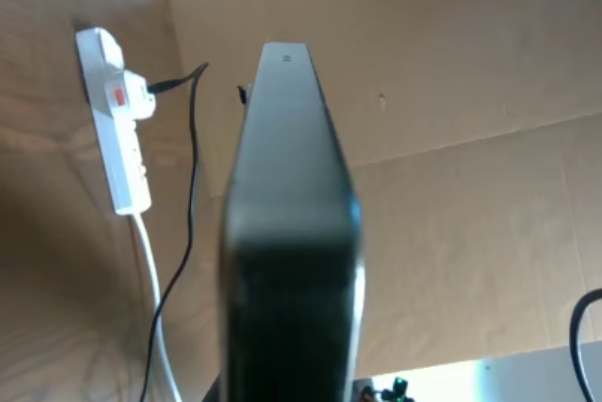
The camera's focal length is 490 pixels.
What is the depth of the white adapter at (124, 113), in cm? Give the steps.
Real size ≈ 20.5 cm
Edge pixels: (105, 29), (146, 209)
Size in pixels = √((146 − 105)² + (209 − 29)²) = 185 px
Depth = focal length × real size / size in pixels = 490 × 20.5 / 185 = 54.3 cm
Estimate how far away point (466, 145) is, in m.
0.908
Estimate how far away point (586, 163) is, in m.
0.884
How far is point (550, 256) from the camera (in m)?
0.896
